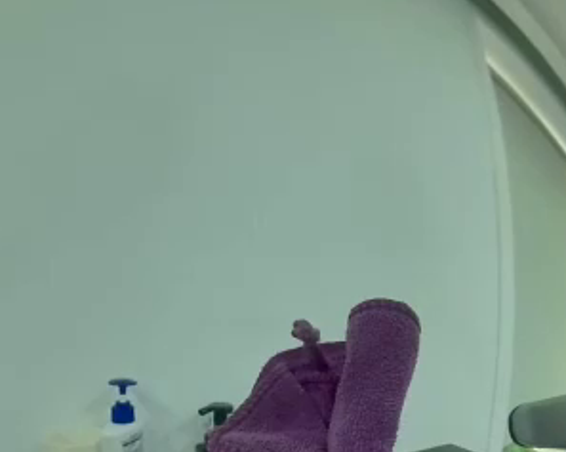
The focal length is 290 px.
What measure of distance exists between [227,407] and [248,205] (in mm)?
336

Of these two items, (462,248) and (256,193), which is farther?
(462,248)

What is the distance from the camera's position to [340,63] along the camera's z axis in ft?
2.315

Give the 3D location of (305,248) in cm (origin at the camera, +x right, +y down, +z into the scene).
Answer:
(4.1, 4.1, 53.1)

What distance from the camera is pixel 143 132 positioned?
49.1cm

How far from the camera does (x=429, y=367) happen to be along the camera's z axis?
555 millimetres

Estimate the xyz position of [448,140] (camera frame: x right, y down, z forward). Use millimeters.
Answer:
(472, -279, 795)

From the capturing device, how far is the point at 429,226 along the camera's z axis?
667 mm

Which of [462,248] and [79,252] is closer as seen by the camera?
[79,252]

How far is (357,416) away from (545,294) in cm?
177.3

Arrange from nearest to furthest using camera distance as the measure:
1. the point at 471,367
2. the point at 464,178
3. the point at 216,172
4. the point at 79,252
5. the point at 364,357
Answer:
1. the point at 364,357
2. the point at 79,252
3. the point at 216,172
4. the point at 471,367
5. the point at 464,178

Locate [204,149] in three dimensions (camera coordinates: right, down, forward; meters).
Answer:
(-0.134, -0.134, 0.519)

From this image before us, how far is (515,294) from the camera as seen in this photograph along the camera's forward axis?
1.028 m

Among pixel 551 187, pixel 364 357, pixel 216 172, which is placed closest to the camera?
pixel 364 357

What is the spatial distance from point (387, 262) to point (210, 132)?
428mm

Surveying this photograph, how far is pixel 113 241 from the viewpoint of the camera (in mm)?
425

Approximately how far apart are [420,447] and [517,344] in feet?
2.882

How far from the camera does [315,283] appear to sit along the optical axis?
1.699ft

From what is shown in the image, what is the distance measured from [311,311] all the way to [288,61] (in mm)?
540

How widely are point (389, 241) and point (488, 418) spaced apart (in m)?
0.640

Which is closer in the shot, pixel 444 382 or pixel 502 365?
pixel 444 382

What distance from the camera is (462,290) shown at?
65.6cm

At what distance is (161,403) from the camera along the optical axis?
0.372m
